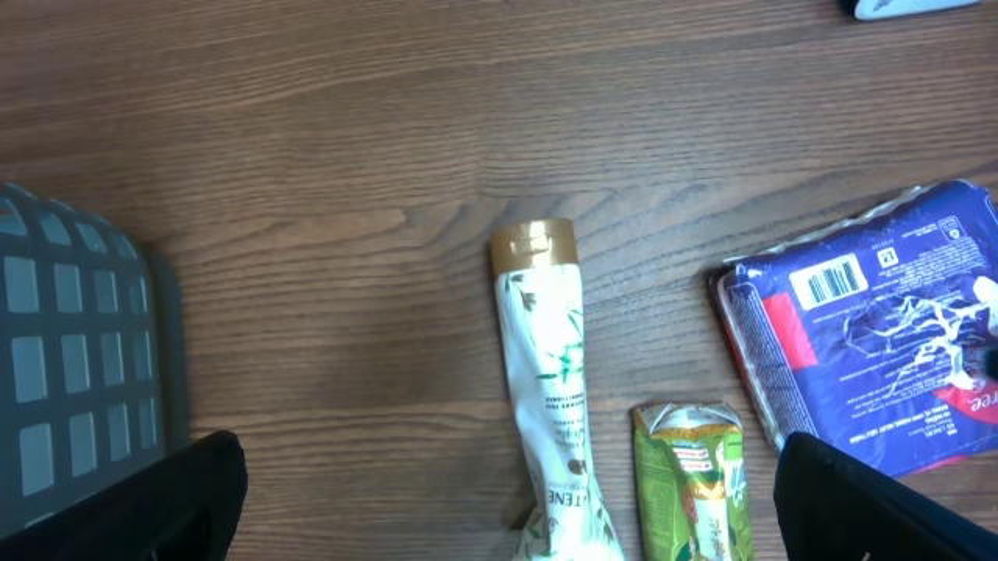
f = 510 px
Tell me the distance from the viewpoint to the gold cap. A rough figure will do. Don't use digits. two hundred sixty-eight millimetres
How wide is the gold cap, for grasping purposes? A rough figure will do. Don't use digits. twenty-five millimetres
The gold cap — real length? A rough figure will do. Don't use digits. forty-six millimetres
